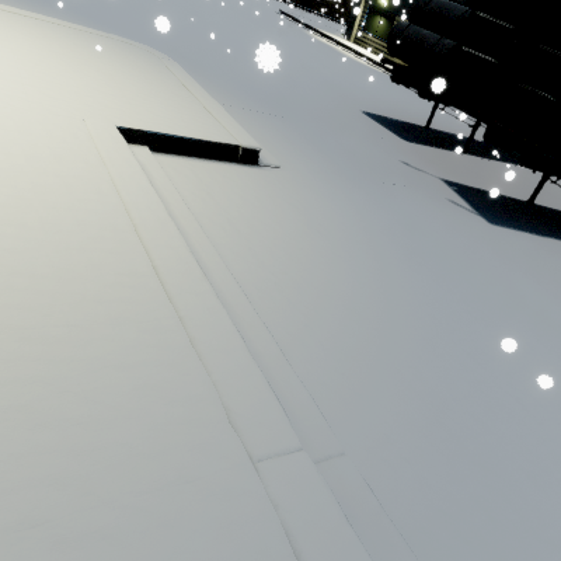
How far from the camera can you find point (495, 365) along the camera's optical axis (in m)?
4.26

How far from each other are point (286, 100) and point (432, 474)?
1064 centimetres

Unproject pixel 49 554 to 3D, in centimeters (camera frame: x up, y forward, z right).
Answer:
(-110, 177, -91)

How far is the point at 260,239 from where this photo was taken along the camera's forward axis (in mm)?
5174

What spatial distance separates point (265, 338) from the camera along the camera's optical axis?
3.56 m

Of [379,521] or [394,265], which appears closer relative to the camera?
[379,521]

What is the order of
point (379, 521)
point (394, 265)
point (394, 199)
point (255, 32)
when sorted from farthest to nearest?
1. point (255, 32)
2. point (394, 199)
3. point (394, 265)
4. point (379, 521)

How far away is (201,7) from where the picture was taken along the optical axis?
22.6 metres

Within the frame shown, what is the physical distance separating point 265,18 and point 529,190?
22.4 meters

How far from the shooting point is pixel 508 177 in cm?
766

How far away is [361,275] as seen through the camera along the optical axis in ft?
16.7

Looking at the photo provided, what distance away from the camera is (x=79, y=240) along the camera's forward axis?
371cm

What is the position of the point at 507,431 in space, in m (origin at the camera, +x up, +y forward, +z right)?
(-1.27, 3.47, 1.92)

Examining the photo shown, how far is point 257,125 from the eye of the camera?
9.09 metres

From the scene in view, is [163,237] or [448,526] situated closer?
[448,526]

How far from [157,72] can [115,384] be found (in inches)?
306

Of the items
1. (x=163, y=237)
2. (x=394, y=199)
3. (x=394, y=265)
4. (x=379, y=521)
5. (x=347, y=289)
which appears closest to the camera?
(x=379, y=521)

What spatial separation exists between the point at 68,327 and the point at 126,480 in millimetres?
1154

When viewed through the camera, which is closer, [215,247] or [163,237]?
[163,237]

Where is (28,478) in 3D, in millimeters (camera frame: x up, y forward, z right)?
(-890, 2031, -1106)

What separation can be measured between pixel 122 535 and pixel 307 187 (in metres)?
5.83

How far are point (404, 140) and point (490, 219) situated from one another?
4515 millimetres

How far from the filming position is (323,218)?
244 inches
